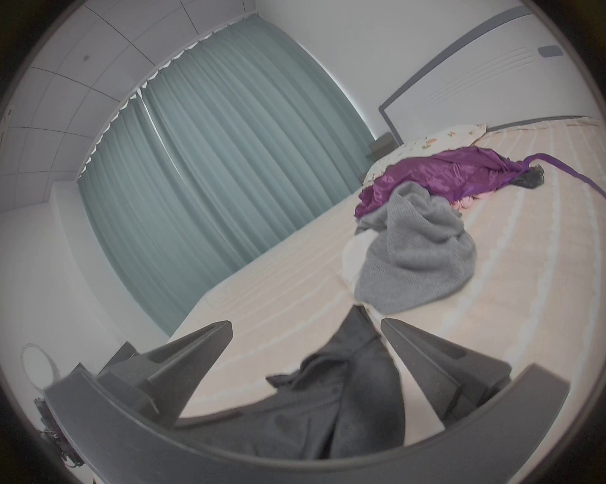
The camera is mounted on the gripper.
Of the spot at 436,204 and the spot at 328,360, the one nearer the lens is the spot at 328,360.
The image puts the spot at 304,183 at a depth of 1367 mm.
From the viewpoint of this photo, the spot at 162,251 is 1370 mm away.
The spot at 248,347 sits 287 mm from the camera.
